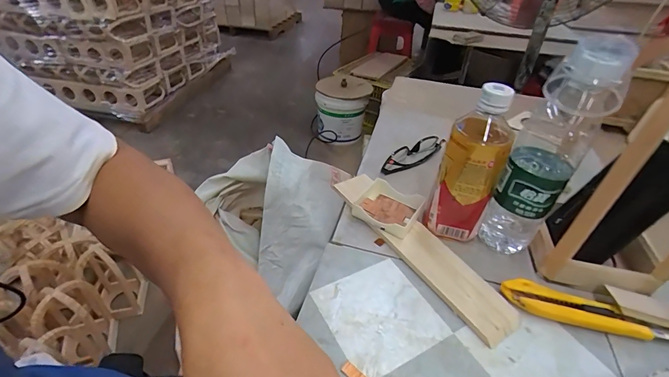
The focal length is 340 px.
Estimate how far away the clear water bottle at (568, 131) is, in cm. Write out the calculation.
Edges: (623, 36), (485, 244)
True size: about 26.7 cm
Size in pixels = sqrt((623 - 485)^2 + (244 - 36)^2) = 250 px
Distance = focal length * true size / size in pixels = 340 * 26.7 / 250 = 36.3 cm
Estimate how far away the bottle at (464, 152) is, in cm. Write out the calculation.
Edges: (502, 83), (448, 238)
True size: about 18.9 cm
Size in pixels = sqrt((502 - 448)^2 + (238 - 83)^2) = 164 px
Distance = focal length * true size / size in pixels = 340 * 18.9 / 164 = 39.2 cm
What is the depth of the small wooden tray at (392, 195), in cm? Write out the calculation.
Edges: (361, 194), (416, 220)
True size: about 7.9 cm
Size in pixels = sqrt((416 - 361)^2 + (220 - 194)^2) = 61 px
Distance = focal length * true size / size in pixels = 340 * 7.9 / 61 = 44.0 cm
